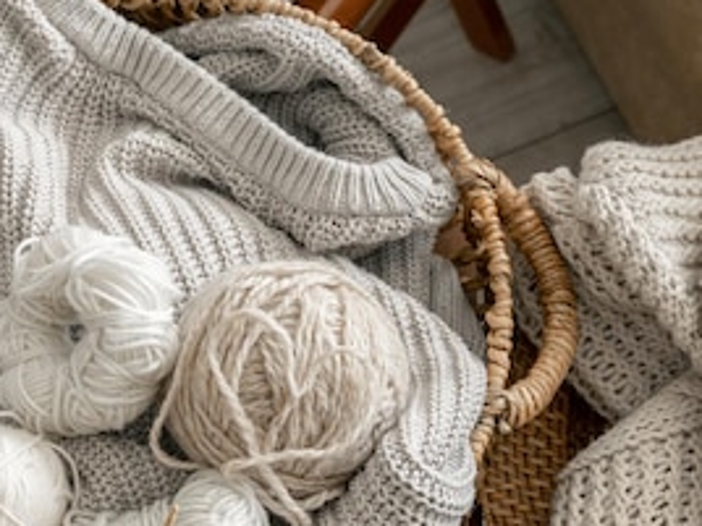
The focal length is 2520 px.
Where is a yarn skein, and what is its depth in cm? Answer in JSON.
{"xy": [286, 380], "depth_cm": 164.6}
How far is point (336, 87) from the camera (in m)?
1.861
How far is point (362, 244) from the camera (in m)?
1.813
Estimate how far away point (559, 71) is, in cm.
254.3
